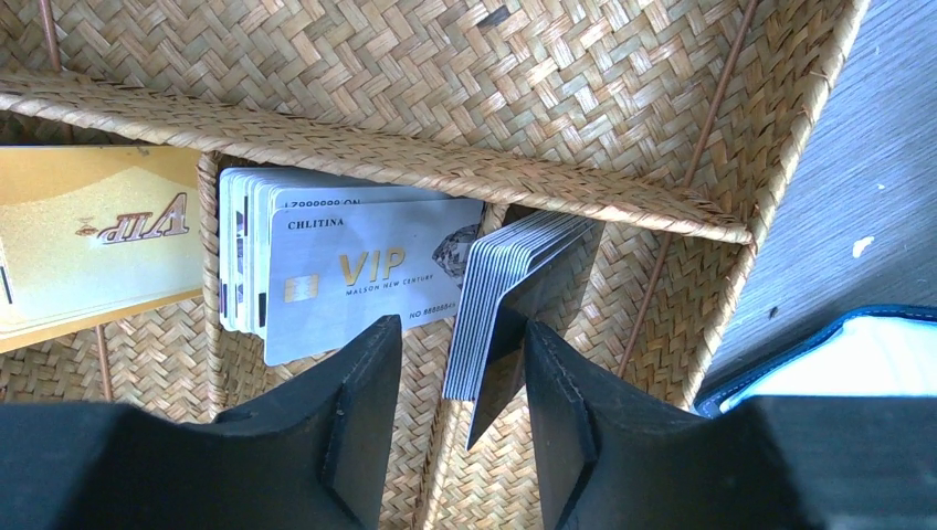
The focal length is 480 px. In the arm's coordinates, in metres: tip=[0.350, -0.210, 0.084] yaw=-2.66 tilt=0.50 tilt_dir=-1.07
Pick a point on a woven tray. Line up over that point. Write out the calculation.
Woven tray: at (574, 85)
Where the gripper would land: (458, 325)
Gap right in the image ≈ 0.043 m
Gap up in the image ≈ 0.070 m
Image right, in the arm's axes = (cos(yaw), sin(yaw)) = (cos(-2.66), sin(-2.66)) = (-0.886, -0.463)
Image up, in the arm's axes = (-sin(yaw), cos(yaw)) = (0.463, -0.886)
Move = gap right * image right + gap up * image up = 0.043 * (-0.886, -0.463) + 0.070 * (0.463, -0.886) = (-0.006, -0.082) m
New position = tip + move = (0.350, -0.210) + (-0.006, -0.082) = (0.344, -0.292) m
Distance to move = sqrt((-0.006)^2 + (-0.082)^2) = 0.082 m
Lined up before moving (within 0.02 m)? 0.082 >= 0.02, so no
